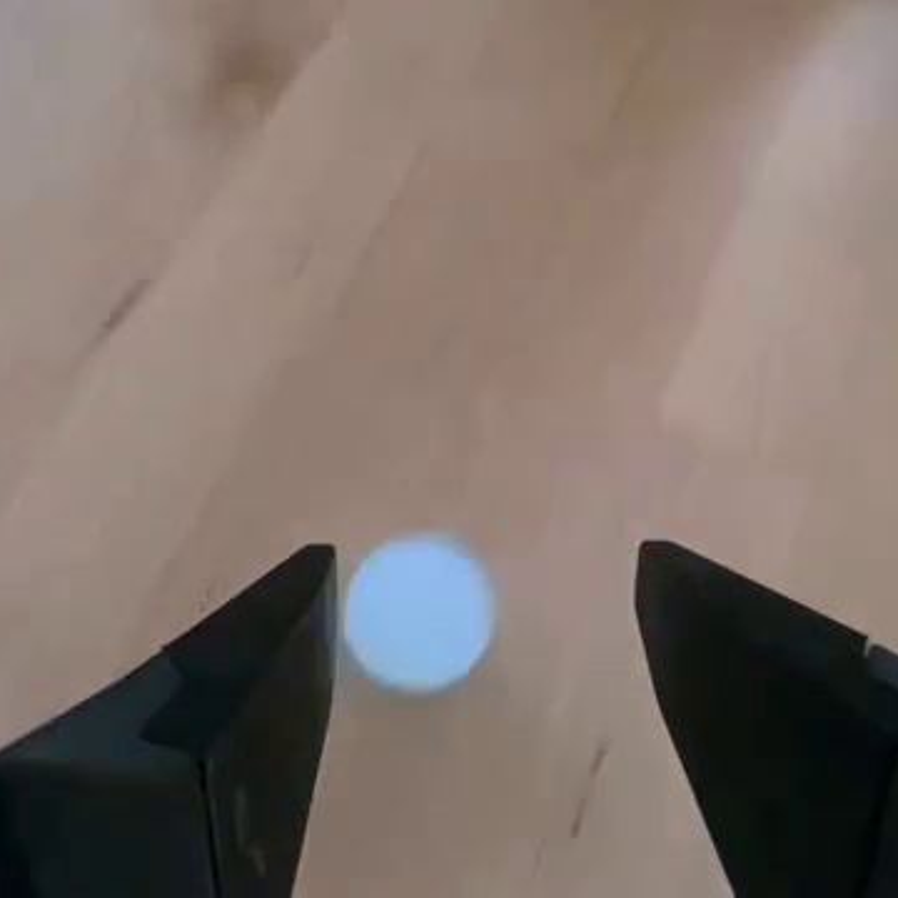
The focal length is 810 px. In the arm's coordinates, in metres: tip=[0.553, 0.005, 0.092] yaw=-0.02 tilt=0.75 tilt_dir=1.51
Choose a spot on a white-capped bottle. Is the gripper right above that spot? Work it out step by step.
White-capped bottle: pixel (417, 612)
Going straight down, the gripper lands at: (476, 629)
Gap right in the picture ≈ -0.010 m
Gap up in the picture ≈ 0.003 m
Picture right, in the arm's axes = (cos(yaw), sin(yaw)) = (cos(-0.02), sin(-0.02)) = (1.000, -0.020)
Picture up, in the arm's axes = (-sin(yaw), cos(yaw)) = (0.020, 1.000)
Move = gap right × picture right + gap up × picture up = -0.010 × (1.000, -0.020) + 0.003 × (0.020, 1.000) = (-0.010, 0.003) m
Target = tip + move = (0.553, 0.005) + (-0.010, 0.003) = (0.543, 0.008) m
Distance to move = √((-0.010)² + 0.003²) = 0.010 m
Lined up (within 0.02 m)? 0.010 < 0.02, so yes
